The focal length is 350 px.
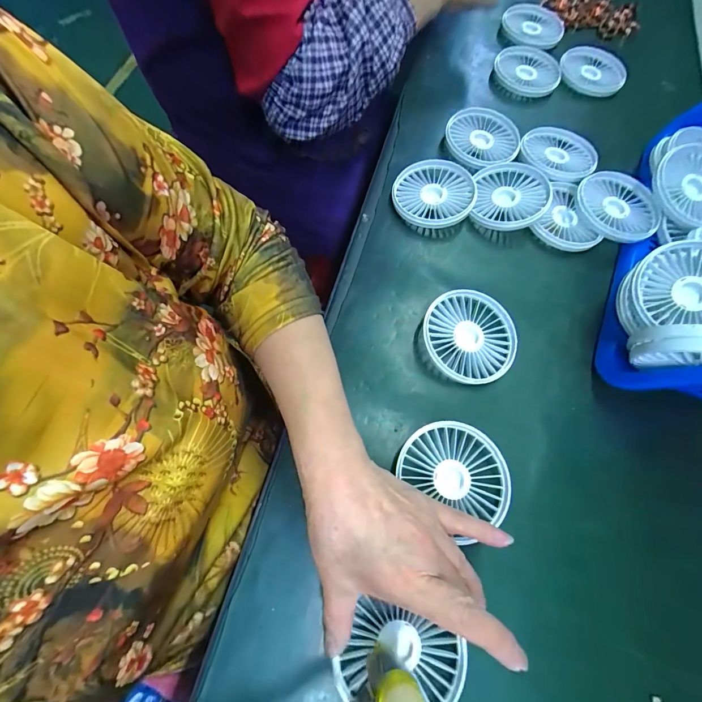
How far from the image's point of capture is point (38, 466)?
138 millimetres

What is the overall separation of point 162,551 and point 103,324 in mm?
123

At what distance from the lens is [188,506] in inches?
7.87

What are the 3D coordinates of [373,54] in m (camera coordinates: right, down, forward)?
(0.026, -0.333, 0.396)

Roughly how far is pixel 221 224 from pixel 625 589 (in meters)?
0.408

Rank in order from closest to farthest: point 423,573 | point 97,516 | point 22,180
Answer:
point 22,180, point 97,516, point 423,573

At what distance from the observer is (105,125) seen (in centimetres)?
17.2

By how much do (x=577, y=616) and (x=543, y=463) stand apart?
0.111m

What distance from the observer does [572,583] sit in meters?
0.277

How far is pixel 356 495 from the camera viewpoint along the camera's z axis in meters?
0.217

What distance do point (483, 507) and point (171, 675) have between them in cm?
38.8

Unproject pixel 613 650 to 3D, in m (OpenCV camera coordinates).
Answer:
(0.192, 0.219, 0.258)

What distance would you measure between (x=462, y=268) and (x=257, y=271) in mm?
215

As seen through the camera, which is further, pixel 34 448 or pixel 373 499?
pixel 373 499

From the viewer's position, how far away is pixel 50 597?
0.150 m

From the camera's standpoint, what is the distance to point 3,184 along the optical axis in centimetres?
13.3

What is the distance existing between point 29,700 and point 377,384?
0.257 metres

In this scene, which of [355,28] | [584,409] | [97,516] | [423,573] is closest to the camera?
[97,516]

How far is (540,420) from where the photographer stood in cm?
32.0

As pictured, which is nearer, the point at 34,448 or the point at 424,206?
the point at 34,448

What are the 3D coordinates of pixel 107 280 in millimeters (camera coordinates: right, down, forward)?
(-110, -32, 160)

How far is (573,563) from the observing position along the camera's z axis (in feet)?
0.923

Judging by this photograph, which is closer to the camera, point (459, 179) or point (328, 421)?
point (328, 421)
